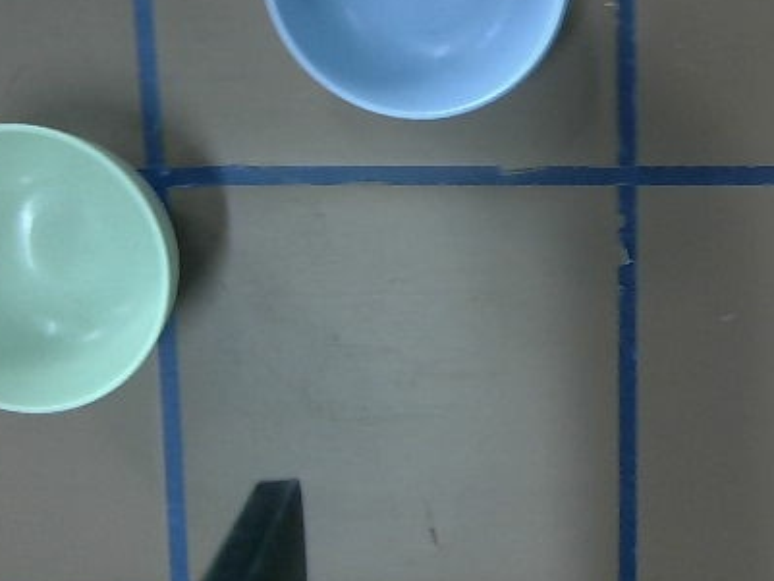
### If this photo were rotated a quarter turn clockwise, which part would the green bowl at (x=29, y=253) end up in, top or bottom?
Top

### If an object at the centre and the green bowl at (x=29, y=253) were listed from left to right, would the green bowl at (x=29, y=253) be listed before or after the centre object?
Before

